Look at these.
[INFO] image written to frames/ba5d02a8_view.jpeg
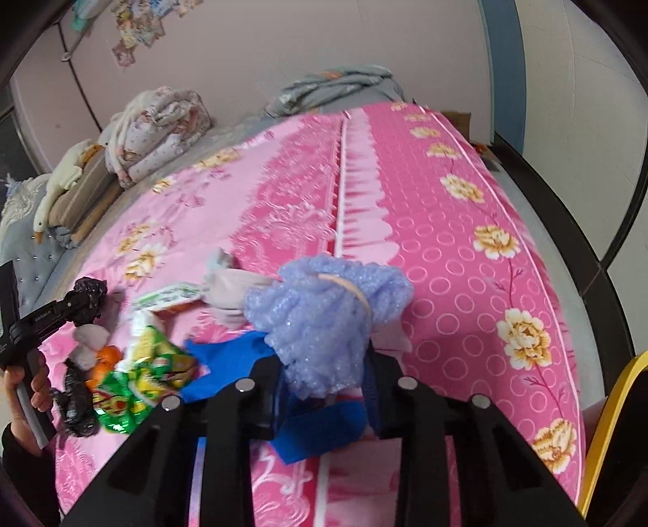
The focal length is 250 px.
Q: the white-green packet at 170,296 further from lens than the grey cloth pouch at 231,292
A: Yep
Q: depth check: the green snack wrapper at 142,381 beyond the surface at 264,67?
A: Nope
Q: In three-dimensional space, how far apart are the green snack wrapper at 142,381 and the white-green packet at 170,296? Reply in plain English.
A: Around 3.6 in.
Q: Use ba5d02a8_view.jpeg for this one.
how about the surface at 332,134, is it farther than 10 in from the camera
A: Yep
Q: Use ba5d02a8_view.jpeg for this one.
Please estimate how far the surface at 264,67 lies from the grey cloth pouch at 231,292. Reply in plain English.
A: I get 61.1 in.
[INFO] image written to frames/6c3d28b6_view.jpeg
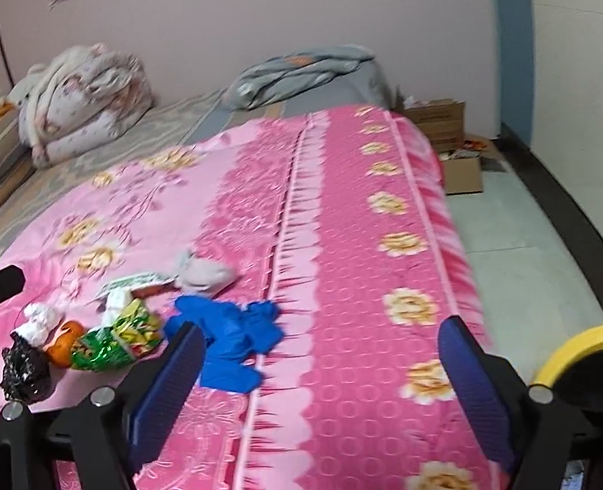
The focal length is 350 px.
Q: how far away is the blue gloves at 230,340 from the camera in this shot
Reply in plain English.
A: Depth: 11.5 in.
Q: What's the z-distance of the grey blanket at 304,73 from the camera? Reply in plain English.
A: That's 45.7 in.
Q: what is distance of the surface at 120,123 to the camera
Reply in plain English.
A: Its depth is about 55.0 in.
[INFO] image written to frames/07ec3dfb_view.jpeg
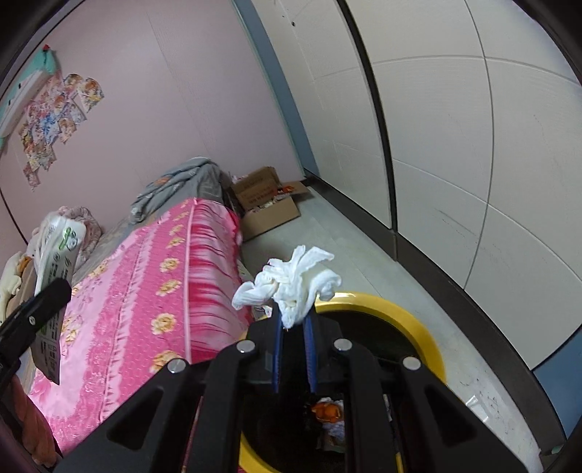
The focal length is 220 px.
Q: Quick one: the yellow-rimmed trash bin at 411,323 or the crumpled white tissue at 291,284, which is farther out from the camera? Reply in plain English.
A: That's the yellow-rimmed trash bin.
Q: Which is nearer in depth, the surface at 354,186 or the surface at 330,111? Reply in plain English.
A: The surface at 330,111, by the look of it.
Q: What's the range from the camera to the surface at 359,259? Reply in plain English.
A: Its depth is about 42.2 in.
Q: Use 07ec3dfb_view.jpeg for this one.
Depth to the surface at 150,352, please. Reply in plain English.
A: The camera is 10.5 in from the surface at 150,352.
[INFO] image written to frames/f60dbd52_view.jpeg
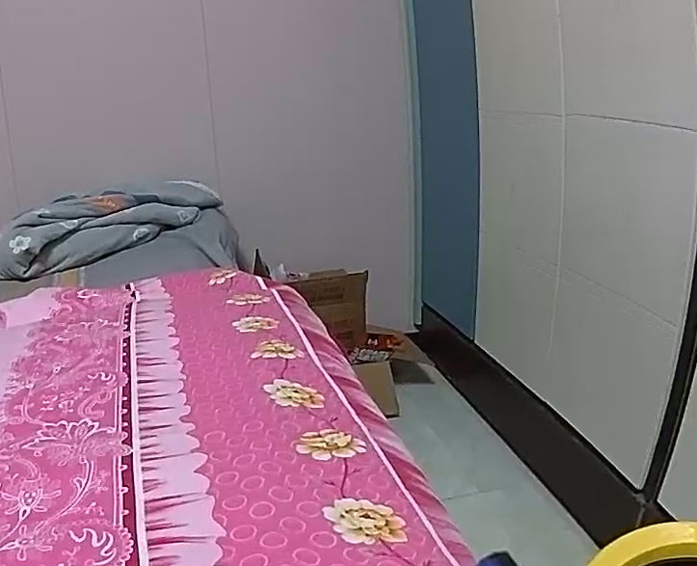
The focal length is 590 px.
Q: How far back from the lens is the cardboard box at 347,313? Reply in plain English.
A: About 63.8 in.
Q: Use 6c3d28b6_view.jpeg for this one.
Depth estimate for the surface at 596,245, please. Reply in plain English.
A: Somewhere near 31.5 in.
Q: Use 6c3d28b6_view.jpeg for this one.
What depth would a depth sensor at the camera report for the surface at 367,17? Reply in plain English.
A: Estimated at 52.5 in.
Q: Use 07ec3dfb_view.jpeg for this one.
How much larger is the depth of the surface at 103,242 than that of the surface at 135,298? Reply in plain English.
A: 33.4 in, approximately.
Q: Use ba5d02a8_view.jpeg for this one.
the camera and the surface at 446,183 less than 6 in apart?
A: Nope
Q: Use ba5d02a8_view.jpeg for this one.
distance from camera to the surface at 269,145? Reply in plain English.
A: 18.1 in, roughly.
